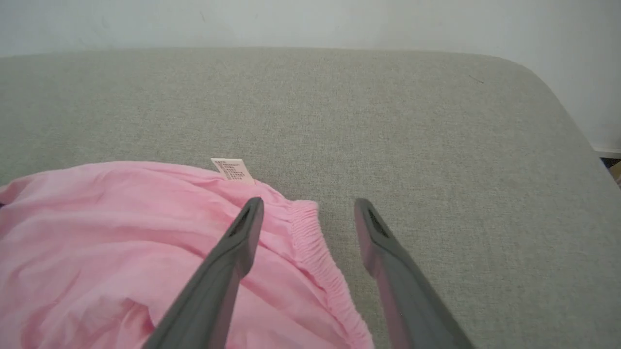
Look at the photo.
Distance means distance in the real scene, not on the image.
- Compute the norm of the vector from pixel <270, 96> to pixel <125, 131>. Tell me briefly.
- They're about 6.1 inches apart.
- Tell me how much more distant pixel <270, 96> is than pixel <207, 154>. Tell me briefly.
- It's 2.0 inches farther away.
- What's the spatial distance between pixel <426, 104> and pixel <280, 227>? Tell me briefly.
- They're about 8.6 inches apart.
- quick check: pixel <284, 115> or pixel <280, 227> closer to cam? Tell me briefly.
- Pixel <280, 227>, it seems.
- From the camera, how far is pixel <426, 104>? Tell me briefly.
- The camera is 10.5 inches from pixel <426, 104>.
- Can you tell how much farther the camera is from pixel <531, 71> than from pixel <125, 131>? Tell me briefly.
- by 4.2 inches
